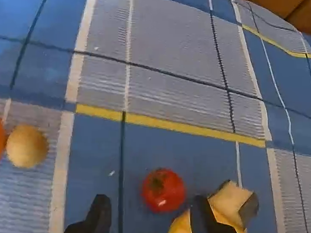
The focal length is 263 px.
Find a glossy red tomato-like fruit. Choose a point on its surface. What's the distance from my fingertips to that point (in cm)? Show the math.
Where the fingertips would meet: at (149, 201), depth: about 13.1 cm
Glossy red tomato-like fruit: at (163, 190), depth: about 14.8 cm
Forward = object depth - fingertip depth = 14.8 - 13.1 = 1.7 cm
Right of the fingertips: about 0.8 cm
Down from the fingertips: about -0.2 cm
Total distance = sqrt(forward^2 + right^2 + down^2) = sqrt(1.7^2 + 0.8^2 + (-0.2)^2) = 1.9 cm
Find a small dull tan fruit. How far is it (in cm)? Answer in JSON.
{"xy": [26, 146], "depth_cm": 12.6}
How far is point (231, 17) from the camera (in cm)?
28.6
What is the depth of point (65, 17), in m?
0.195
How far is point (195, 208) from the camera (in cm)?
10.9
